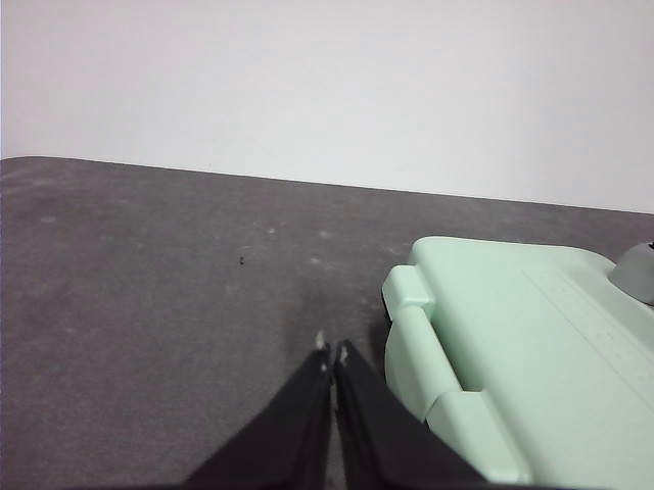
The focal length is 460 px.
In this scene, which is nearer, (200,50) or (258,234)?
(258,234)

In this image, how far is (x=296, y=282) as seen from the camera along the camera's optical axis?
445mm

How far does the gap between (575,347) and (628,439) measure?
0.208ft

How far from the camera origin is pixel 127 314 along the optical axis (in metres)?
0.364

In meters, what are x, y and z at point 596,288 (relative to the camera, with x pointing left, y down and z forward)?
(-0.179, 0.029, 0.319)

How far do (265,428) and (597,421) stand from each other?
0.179 meters

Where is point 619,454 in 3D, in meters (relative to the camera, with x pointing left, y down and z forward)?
(-0.113, 0.083, 0.184)

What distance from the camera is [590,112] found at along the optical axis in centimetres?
72.7

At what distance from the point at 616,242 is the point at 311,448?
71.1 cm

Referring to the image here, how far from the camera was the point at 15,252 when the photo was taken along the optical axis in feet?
1.396

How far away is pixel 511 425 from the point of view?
199 millimetres

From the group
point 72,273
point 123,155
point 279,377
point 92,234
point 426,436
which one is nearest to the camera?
point 426,436

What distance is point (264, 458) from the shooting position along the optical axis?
0.072m

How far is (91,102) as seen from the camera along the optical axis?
0.637 m

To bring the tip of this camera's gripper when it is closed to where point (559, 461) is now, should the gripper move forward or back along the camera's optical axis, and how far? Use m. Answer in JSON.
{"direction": "forward", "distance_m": 0.055}

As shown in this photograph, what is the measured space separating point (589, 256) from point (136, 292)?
14.62 inches

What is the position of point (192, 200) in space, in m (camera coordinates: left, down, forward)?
(0.181, -0.057, 0.592)

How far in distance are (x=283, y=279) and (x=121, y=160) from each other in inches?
14.99

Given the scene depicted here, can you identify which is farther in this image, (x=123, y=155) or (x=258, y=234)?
(x=123, y=155)

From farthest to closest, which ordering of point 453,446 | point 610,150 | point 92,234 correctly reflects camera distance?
point 610,150 → point 92,234 → point 453,446

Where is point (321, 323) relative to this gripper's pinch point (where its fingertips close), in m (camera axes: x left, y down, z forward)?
(0.012, 0.036, 0.267)

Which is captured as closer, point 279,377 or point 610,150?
point 279,377

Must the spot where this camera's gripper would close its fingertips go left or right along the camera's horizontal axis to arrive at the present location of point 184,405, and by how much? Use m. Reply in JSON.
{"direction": "left", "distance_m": 0.095}

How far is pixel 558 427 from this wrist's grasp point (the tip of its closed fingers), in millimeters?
126

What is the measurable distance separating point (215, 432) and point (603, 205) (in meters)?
0.776

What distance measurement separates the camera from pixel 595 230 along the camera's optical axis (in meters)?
0.699

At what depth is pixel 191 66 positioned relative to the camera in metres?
0.632
